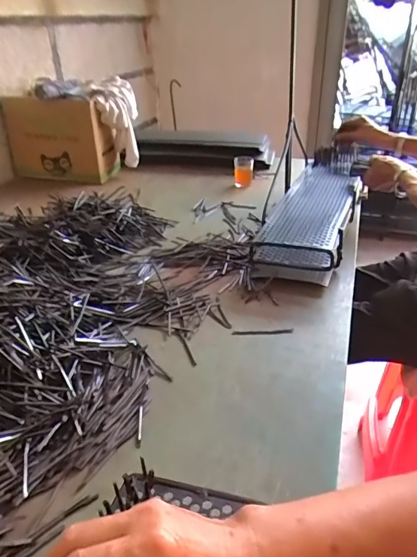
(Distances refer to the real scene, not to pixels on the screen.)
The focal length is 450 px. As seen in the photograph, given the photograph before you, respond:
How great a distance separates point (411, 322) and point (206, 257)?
1.363ft

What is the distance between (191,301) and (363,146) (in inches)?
29.36

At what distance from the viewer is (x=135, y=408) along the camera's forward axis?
571 mm

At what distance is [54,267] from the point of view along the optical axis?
2.667ft

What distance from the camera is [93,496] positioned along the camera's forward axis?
1.535 ft

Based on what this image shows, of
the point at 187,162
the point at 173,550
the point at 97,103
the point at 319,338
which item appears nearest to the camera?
the point at 173,550

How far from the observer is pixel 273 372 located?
62.3 cm

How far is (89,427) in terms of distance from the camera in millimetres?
541

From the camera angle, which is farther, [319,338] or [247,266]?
[247,266]

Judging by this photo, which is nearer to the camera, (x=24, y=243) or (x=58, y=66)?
(x=24, y=243)

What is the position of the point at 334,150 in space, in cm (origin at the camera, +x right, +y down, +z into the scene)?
(36.2, -36.7, 129.3)

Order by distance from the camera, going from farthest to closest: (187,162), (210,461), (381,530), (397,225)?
(397,225) → (187,162) → (210,461) → (381,530)

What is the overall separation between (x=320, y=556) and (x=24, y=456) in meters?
0.351

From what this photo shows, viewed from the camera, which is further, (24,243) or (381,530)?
(24,243)

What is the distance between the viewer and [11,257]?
773 mm

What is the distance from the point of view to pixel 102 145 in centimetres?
140.0

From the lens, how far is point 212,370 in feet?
2.043

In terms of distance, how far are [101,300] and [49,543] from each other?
0.404 m

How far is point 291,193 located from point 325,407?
1.972 ft

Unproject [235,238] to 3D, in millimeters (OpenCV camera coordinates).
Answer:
(62, -91, 1037)

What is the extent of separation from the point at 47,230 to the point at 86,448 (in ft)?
1.471

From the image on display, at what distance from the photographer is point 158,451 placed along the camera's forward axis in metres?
0.514

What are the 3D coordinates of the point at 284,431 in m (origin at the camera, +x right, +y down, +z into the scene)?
(0.090, 0.182, 0.533)
